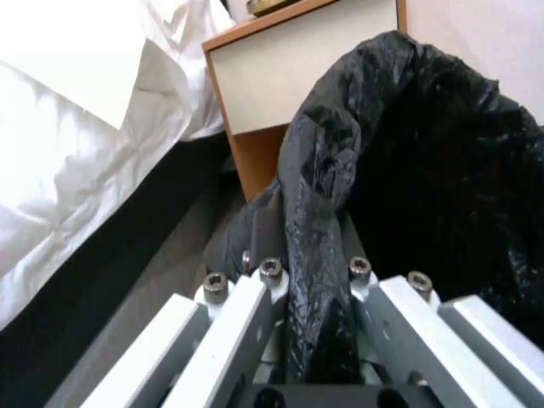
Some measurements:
> Tell me the distance from the viewpoint to the spot at (289,331). [centimeters]
~9.1 centimeters
> Between the spot at (70,387) and the spot at (21,179), which is further from where the shot was taken?
the spot at (70,387)
> What depth does the camera see the spot at (24,301) at, in centimeters?
~32.4 centimeters
> Is the separation between the spot at (305,146) and the camera under 19 centimeters?
yes
> Straight-line distance, the spot at (289,54) to the spot at (289,331), in centimeters?
~49.9 centimeters
> How far off is the spot at (21,179) from the spot at (70,387), in centimeters?
~24.0 centimeters
